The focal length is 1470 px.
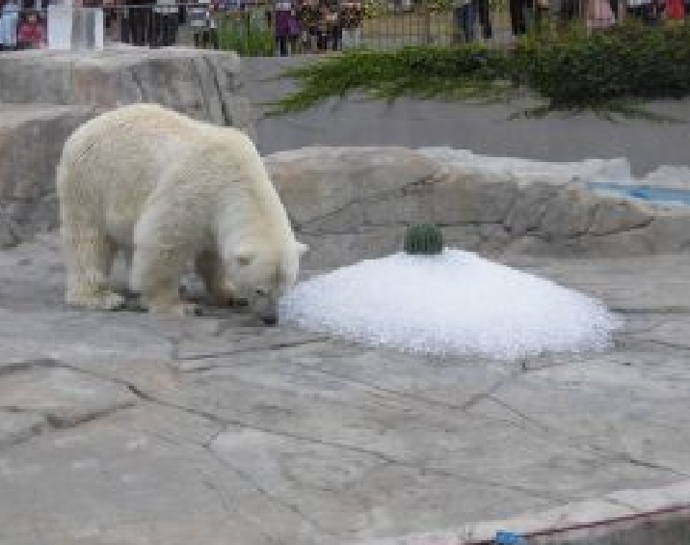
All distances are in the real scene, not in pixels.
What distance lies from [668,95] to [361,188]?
5.78 m

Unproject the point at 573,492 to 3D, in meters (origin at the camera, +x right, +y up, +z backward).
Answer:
(0.83, -0.80, -5.36)

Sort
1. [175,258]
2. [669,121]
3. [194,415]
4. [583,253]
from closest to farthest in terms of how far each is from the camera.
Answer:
[194,415] → [175,258] → [583,253] → [669,121]

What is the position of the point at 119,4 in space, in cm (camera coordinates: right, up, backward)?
(-234, 279, -1533)

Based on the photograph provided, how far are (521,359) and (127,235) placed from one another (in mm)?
2462

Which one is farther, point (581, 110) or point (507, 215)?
point (581, 110)

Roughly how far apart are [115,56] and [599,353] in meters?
5.69

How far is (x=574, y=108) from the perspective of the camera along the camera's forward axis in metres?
15.6

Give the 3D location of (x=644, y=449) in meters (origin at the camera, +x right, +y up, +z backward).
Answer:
(1.19, -0.71, -5.88)

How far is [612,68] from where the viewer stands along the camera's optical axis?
15.4 metres

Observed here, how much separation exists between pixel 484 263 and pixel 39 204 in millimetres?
3851

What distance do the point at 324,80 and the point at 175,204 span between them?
28.1ft

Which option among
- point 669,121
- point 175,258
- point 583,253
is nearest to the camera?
point 175,258

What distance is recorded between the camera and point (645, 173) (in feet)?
49.7

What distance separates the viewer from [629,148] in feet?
50.5

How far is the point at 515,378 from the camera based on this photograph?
6.82m

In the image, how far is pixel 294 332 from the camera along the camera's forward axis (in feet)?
25.0

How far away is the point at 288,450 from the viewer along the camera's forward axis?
5717 millimetres

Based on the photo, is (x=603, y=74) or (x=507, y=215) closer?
(x=507, y=215)

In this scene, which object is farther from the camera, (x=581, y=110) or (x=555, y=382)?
(x=581, y=110)

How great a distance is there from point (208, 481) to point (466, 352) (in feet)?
7.04

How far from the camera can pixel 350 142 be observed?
16260 mm

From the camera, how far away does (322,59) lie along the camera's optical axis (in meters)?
16.1
